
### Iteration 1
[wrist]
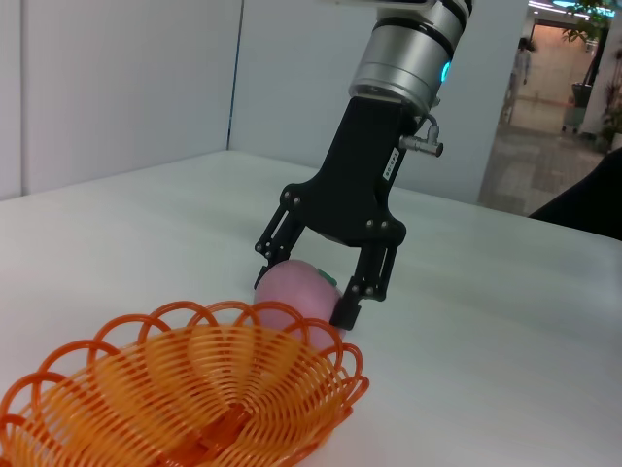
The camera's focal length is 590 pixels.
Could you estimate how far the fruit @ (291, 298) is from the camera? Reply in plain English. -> The fruit @ (291, 298) appears at a camera distance of 34.4 centimetres.

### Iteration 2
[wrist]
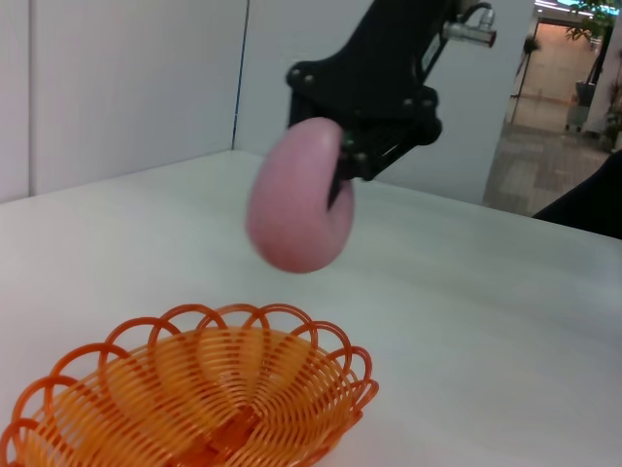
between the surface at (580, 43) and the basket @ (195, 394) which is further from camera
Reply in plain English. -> When the surface at (580, 43) and the basket @ (195, 394) are compared by camera distance, the farther is the surface at (580, 43).
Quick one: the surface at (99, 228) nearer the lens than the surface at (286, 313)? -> No
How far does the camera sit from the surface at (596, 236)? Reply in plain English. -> Looking through the camera, the surface at (596, 236) is about 71.2 centimetres away.

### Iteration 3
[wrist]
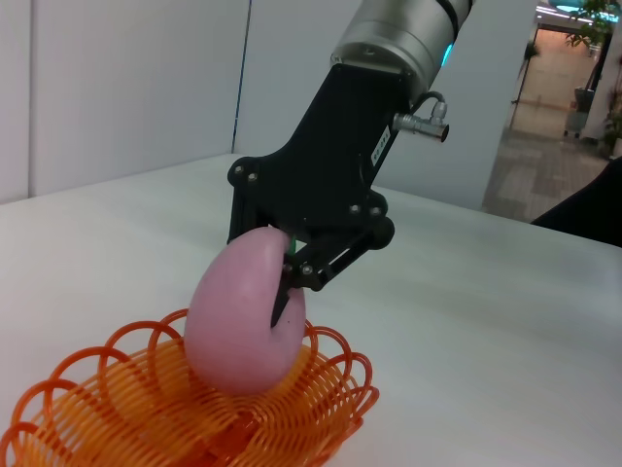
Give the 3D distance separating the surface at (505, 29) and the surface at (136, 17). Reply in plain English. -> The segment joining the surface at (505, 29) and the surface at (136, 17) has a length of 43.1 centimetres.
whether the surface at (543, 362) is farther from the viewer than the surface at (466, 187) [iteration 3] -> No
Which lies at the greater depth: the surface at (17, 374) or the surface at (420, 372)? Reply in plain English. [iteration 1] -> Ranking the surface at (17, 374) and the surface at (420, 372) by depth, the farther comes out as the surface at (420, 372).
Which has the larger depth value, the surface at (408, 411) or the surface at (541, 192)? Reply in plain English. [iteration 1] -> From the camera's viewpoint, the farther of the surface at (408, 411) and the surface at (541, 192) is the surface at (541, 192).
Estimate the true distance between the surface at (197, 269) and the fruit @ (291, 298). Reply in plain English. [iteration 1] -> A straight line from the surface at (197, 269) to the fruit @ (291, 298) would be 13.5 centimetres long.
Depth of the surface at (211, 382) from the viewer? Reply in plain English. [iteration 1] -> The surface at (211, 382) has a depth from the camera of 30.1 centimetres.
